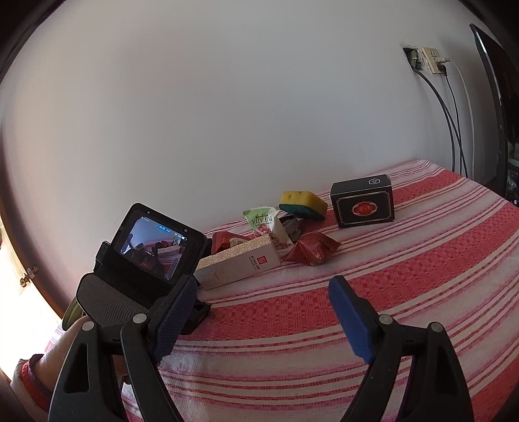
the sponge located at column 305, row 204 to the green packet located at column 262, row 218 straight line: 7.1cm
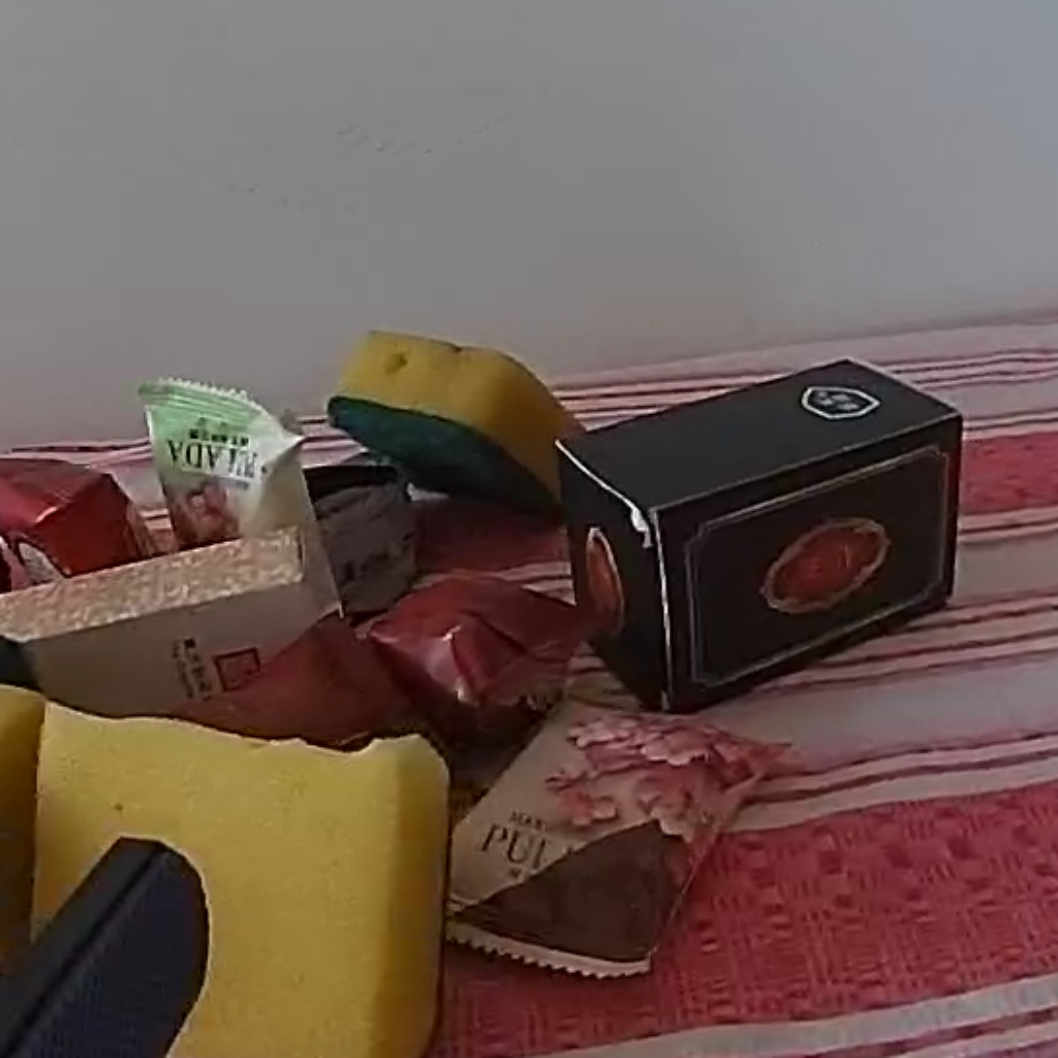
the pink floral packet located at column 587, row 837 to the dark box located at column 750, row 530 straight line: 8.0cm
